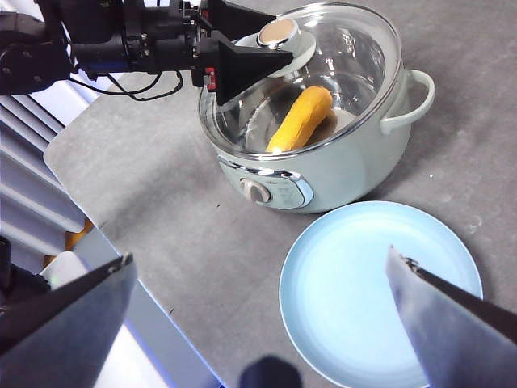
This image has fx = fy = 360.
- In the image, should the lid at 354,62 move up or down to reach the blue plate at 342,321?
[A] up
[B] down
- [B] down
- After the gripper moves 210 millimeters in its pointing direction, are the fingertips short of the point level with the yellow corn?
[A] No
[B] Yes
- [B] Yes
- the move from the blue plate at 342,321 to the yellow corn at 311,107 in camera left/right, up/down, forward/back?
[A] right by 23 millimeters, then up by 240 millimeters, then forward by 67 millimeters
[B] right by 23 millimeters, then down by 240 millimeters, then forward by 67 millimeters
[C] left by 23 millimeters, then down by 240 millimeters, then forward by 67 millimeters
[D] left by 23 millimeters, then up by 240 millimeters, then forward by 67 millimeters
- [D] left by 23 millimeters, then up by 240 millimeters, then forward by 67 millimeters
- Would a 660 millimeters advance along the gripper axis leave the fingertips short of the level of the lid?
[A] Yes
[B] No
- [B] No
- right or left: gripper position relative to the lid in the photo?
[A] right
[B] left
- [B] left
